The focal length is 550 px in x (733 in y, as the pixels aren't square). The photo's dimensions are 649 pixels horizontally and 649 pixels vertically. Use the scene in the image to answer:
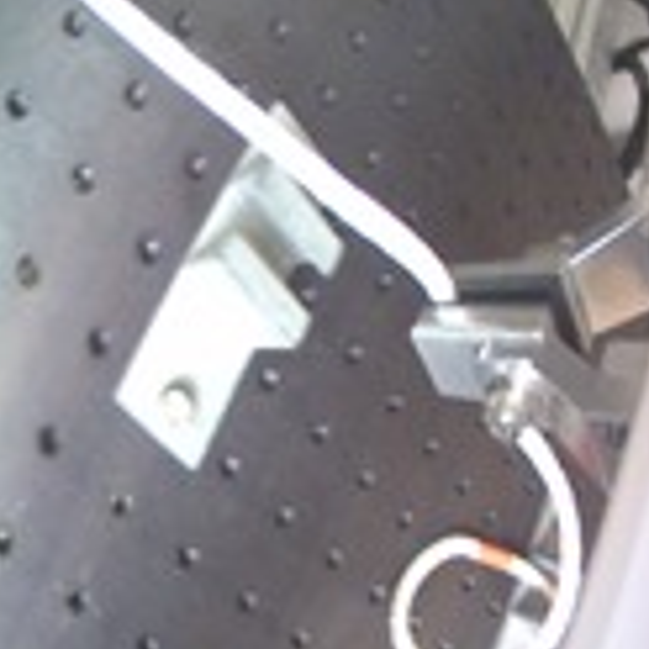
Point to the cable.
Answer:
(324, 187)

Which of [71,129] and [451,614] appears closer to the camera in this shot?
[71,129]

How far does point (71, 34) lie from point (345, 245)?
0.106 metres

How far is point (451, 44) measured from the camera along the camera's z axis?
0.233m

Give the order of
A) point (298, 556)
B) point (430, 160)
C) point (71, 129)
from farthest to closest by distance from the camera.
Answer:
point (430, 160) > point (298, 556) > point (71, 129)

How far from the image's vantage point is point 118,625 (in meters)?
0.145

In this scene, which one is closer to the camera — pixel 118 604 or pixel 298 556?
pixel 118 604

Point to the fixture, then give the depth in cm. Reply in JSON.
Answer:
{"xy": [229, 303], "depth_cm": 15.3}

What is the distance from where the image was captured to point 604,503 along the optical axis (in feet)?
1.028

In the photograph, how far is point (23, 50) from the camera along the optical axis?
13.2cm

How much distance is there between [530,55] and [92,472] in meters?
0.259

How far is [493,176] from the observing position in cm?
24.8

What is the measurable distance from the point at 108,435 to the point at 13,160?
63 mm

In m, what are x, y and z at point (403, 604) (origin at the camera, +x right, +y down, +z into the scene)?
(0.032, 0.083, 0.208)

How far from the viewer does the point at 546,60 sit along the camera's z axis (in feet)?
0.927

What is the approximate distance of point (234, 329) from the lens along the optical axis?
0.166 metres

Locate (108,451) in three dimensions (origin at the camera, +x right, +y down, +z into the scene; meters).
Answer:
(-0.061, 0.027, 0.146)

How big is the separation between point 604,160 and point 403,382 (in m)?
0.207

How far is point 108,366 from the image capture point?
14.6 centimetres
